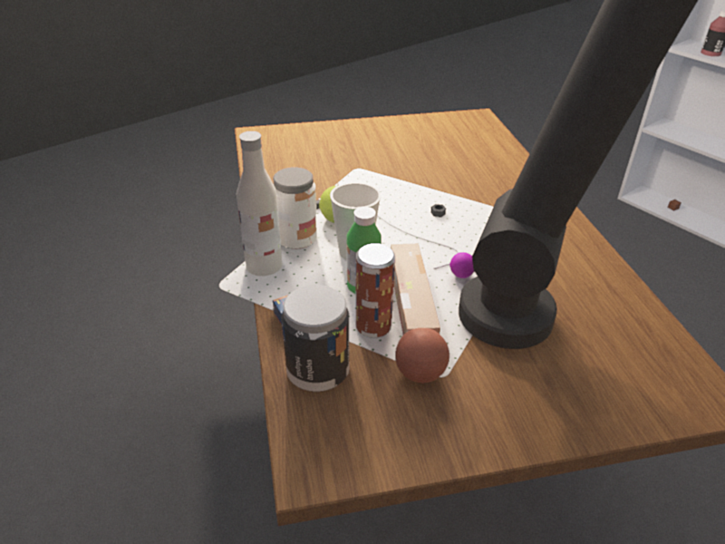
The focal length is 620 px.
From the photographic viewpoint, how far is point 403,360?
79.2cm

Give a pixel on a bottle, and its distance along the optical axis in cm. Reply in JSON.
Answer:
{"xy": [257, 210], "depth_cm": 92.4}

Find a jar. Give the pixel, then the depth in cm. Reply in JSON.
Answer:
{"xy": [316, 337], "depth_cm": 74.8}

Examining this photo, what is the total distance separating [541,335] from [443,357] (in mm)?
171

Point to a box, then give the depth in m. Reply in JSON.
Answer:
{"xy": [413, 289], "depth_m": 0.915}

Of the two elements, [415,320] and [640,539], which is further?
[640,539]

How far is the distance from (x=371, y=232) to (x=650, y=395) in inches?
17.18

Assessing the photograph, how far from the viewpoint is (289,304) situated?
2.520ft

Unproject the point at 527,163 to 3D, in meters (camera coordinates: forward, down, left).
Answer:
(0.760, -0.133, -0.203)

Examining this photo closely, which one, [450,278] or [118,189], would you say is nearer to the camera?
[450,278]

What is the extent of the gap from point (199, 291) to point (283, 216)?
1.130m

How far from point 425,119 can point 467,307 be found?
2.360ft

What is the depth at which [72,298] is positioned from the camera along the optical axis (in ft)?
6.631

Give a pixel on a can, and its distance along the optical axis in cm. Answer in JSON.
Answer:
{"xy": [374, 290], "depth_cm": 83.1}

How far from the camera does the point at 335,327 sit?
755mm

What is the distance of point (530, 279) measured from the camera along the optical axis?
2.637ft

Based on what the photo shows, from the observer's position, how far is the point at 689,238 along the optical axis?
2.335 m

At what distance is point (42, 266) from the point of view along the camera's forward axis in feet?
7.069

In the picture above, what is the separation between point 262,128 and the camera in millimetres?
1430

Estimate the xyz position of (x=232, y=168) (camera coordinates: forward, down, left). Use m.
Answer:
(2.718, -0.455, 0.570)

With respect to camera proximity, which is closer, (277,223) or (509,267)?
(509,267)
